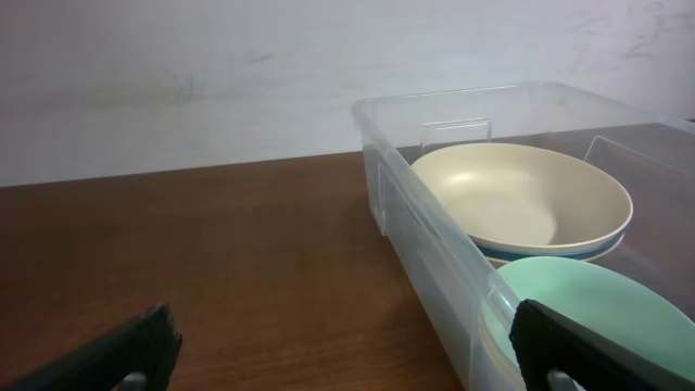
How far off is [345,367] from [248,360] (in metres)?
0.08

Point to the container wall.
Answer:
(428, 261)

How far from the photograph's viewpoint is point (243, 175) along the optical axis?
1.890 ft

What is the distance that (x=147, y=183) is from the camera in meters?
0.57

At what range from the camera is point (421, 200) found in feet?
0.74

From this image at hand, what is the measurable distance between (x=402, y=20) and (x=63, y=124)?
55.2 cm

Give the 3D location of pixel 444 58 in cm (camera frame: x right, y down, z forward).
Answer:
(16.0, -22.9, 57.9)

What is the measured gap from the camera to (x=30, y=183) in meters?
0.58

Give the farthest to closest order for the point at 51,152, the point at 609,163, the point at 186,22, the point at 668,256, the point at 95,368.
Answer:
the point at 51,152 > the point at 186,22 > the point at 609,163 > the point at 668,256 > the point at 95,368

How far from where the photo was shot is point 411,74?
584 mm

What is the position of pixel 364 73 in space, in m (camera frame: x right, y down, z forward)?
(0.027, -0.201, 0.573)

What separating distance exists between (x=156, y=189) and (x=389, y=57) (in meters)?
0.42

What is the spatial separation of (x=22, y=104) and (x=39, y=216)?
0.18 m

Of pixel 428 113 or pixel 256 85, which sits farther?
pixel 256 85

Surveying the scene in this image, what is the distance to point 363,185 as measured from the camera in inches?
20.73

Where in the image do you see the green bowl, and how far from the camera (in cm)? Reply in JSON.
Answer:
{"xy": [592, 310], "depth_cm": 25.0}

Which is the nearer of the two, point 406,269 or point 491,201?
point 406,269

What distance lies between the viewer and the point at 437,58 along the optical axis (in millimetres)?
578

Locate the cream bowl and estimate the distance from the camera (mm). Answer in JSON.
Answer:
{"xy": [521, 194], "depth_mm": 406}

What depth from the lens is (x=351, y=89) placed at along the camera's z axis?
1.910 feet
